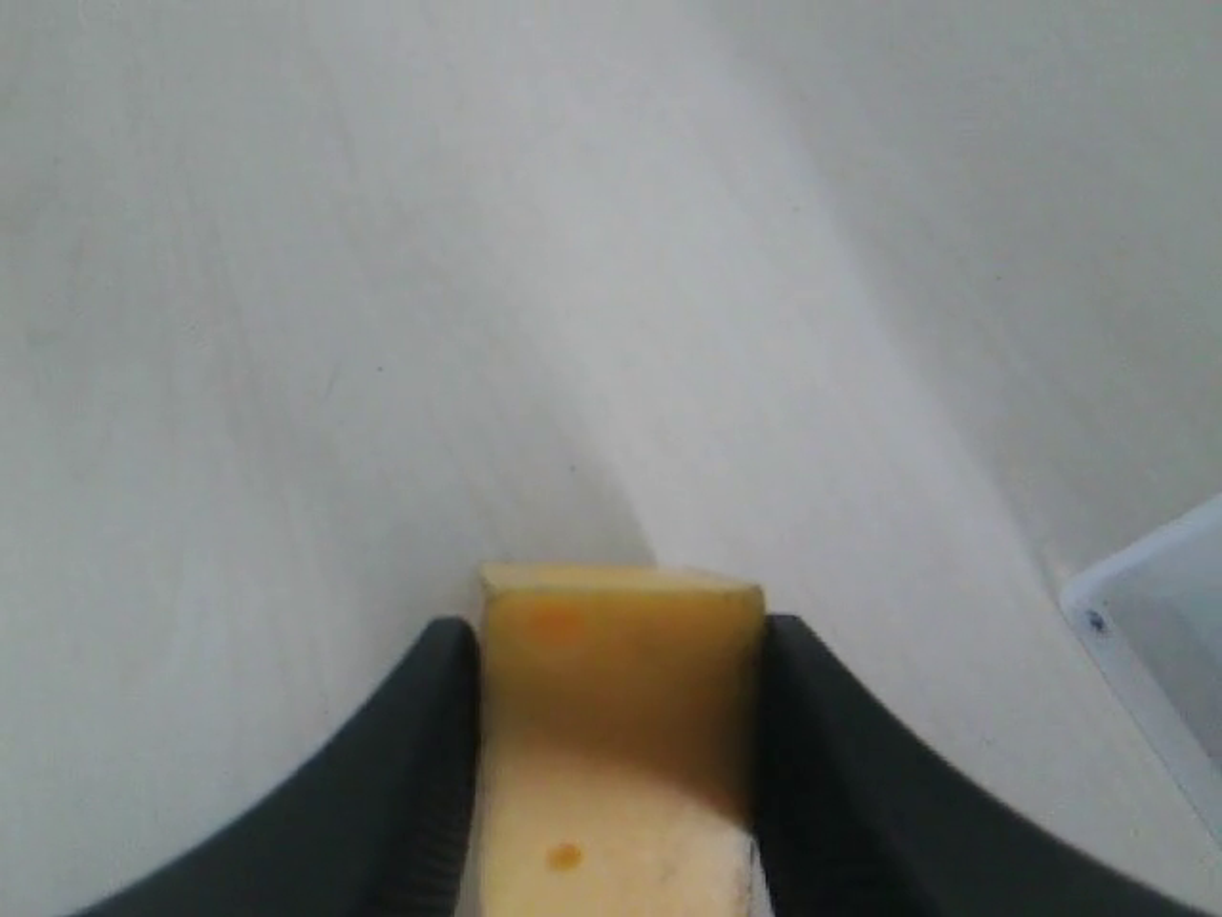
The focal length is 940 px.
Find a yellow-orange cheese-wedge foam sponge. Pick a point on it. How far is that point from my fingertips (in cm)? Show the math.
Where the fingertips would meet: pixel (602, 667), depth ≈ 12.0 cm
Yellow-orange cheese-wedge foam sponge: pixel (617, 667), depth ≈ 10.3 cm
Ahead = object depth - fingertip depth = 10.3 - 12.0 = -1.7 cm
Right of the fingertips ≈ 0.2 cm
Down from the fingertips ≈ -0.5 cm
Total distance = √(ahead² + right² + down²) = √((-1.7)² + 0.2² + (-0.5)²) = 1.8 cm
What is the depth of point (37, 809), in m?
0.126
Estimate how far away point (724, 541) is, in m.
0.161
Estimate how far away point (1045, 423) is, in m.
0.185
